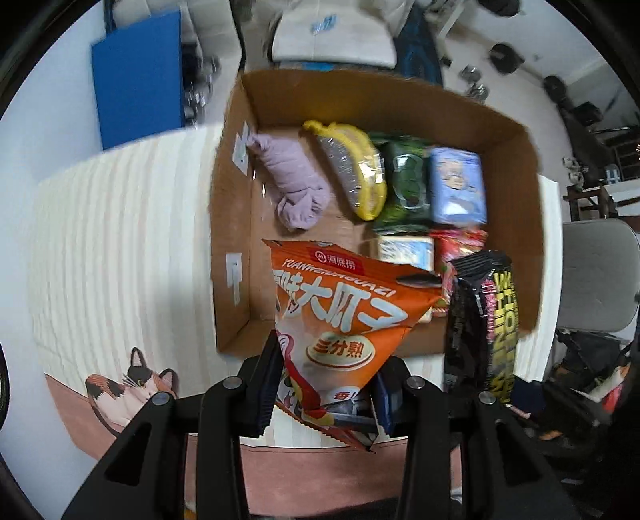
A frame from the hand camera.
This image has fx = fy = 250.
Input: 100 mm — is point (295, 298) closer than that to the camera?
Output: yes
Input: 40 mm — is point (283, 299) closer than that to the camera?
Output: no
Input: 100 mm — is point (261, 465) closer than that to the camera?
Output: no
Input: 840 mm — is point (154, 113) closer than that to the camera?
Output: yes
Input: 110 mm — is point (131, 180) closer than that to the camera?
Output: no
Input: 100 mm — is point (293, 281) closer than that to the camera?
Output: yes
